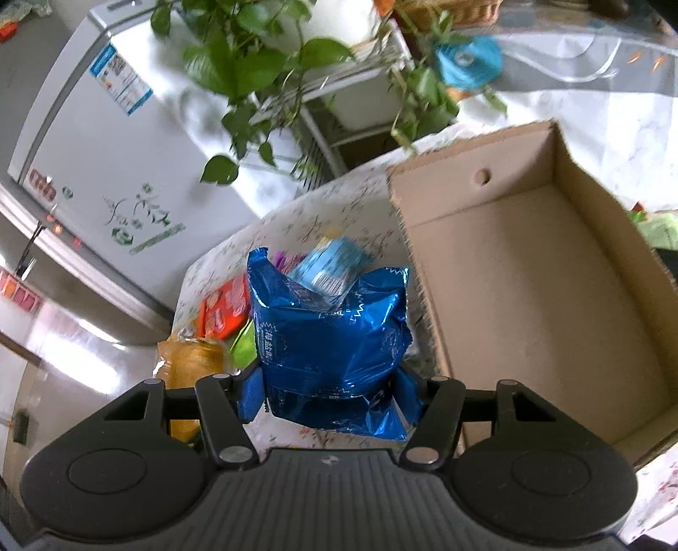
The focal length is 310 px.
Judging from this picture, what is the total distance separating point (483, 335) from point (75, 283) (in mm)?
950

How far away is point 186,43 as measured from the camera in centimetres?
34.6

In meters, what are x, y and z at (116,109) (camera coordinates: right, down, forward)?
(-0.308, -0.261, 0.322)

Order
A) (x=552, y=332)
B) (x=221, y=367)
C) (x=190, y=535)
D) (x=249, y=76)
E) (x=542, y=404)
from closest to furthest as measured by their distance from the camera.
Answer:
1. (x=190, y=535)
2. (x=542, y=404)
3. (x=221, y=367)
4. (x=552, y=332)
5. (x=249, y=76)

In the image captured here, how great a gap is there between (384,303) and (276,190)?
49.9 centimetres

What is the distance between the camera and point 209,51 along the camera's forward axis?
0.822 ft

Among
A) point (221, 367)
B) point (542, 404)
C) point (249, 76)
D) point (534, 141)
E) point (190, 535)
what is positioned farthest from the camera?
point (249, 76)

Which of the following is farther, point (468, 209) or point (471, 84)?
point (471, 84)

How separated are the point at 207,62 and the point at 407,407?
0.361 meters

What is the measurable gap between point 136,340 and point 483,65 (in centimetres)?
122.9

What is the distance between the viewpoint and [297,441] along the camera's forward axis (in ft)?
0.881

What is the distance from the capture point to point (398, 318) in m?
0.112

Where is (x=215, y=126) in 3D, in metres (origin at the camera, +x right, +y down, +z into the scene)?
(-0.176, -0.252, 0.416)

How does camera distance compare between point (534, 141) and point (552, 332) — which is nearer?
point (552, 332)

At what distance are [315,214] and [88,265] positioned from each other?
673mm

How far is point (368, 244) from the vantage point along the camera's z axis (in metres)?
0.368

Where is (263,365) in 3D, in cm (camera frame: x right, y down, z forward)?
(-2.6, 3.0, 12.0)

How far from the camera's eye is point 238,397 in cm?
9.4

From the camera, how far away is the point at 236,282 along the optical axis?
396mm

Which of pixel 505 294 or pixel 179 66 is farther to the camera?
pixel 179 66

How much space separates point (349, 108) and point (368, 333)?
25.22 inches

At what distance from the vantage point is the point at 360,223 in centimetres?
39.8

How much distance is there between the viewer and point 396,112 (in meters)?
0.589
